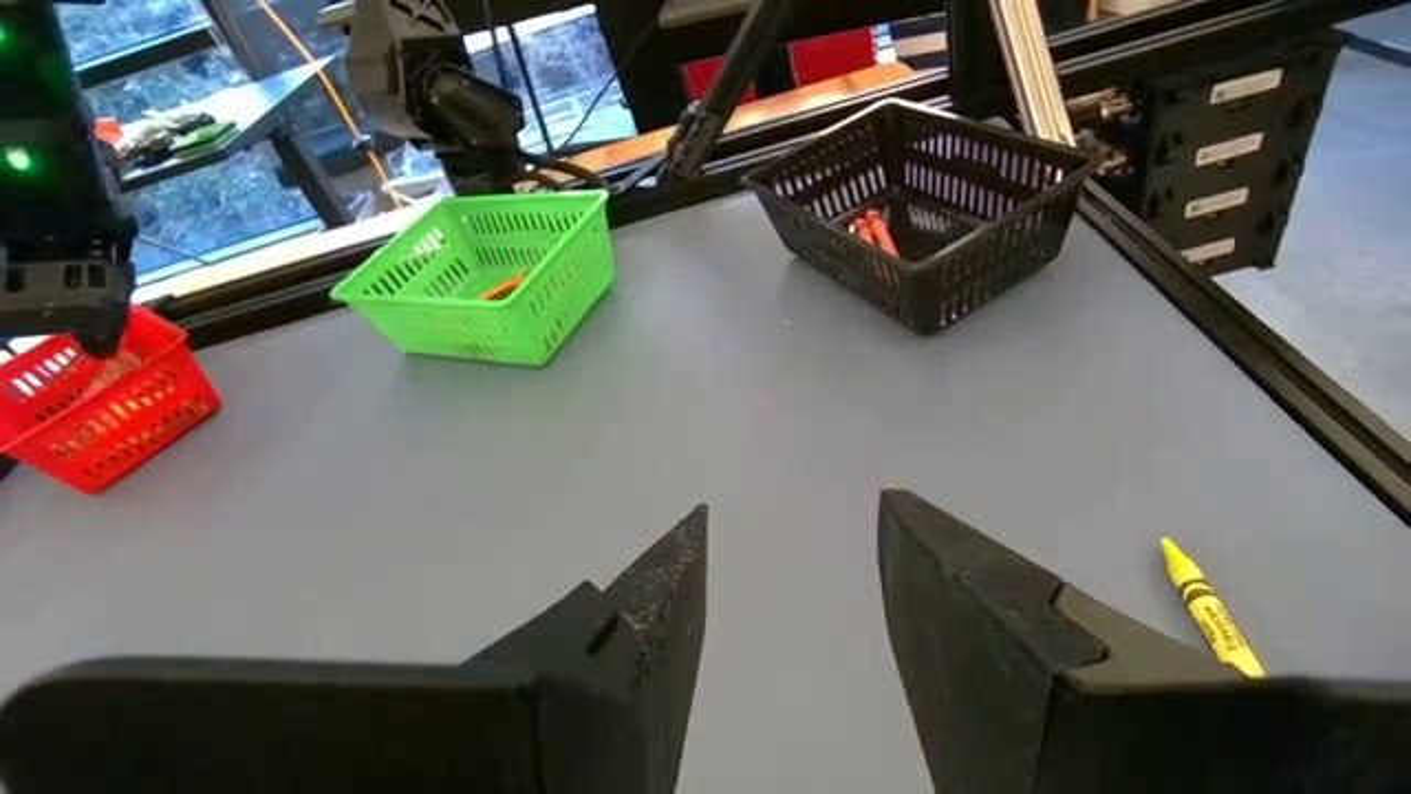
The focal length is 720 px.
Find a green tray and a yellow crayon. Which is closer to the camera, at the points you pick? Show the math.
Green tray: at (488, 239), depth ≈ 50.0 cm
Yellow crayon: at (1207, 616), depth ≈ 21.0 cm
Depths: 21.0 < 50.0
Closer to the camera: yellow crayon
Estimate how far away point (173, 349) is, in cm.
44.4
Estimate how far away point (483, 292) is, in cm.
51.1
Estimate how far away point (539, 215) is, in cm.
46.4
